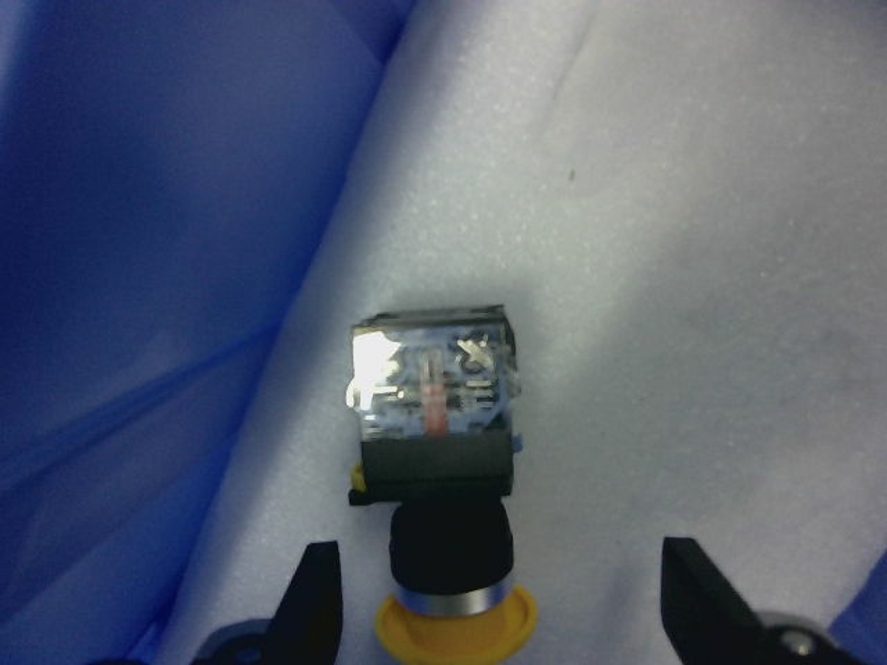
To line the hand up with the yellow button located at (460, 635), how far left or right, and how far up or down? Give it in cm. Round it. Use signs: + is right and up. [-1, -1]
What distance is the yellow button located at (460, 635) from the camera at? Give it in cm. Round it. 15
